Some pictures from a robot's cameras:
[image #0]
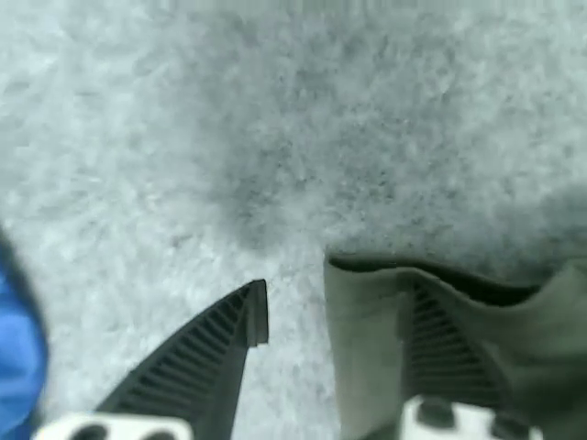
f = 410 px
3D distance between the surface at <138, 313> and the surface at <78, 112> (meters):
0.069
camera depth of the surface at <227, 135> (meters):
0.126
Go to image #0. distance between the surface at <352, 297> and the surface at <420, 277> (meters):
0.021
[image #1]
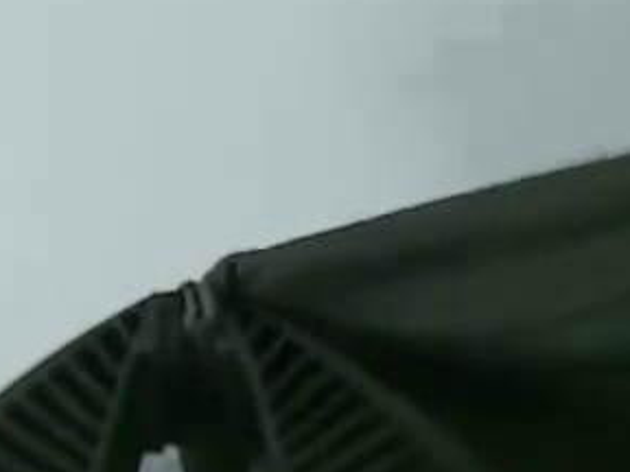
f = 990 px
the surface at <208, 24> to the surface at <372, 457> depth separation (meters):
0.195
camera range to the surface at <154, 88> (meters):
0.308
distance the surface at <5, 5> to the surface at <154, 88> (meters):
0.052
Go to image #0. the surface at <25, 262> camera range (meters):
0.140
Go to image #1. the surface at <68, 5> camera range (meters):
0.290
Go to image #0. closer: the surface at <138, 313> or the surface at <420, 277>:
surface at <420, 277>
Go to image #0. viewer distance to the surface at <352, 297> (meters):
0.127
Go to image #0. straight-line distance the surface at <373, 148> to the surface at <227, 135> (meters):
0.044
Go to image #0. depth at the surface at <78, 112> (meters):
0.126
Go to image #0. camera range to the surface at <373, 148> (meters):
0.125
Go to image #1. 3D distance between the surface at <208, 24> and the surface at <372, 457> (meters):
0.217
